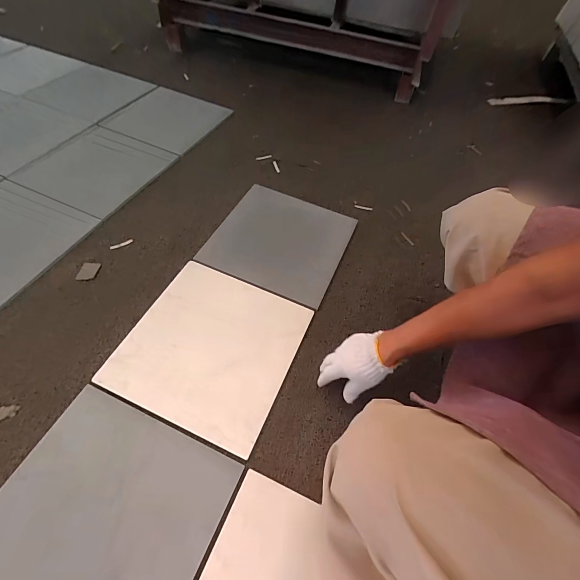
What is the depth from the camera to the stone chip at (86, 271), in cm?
69.0
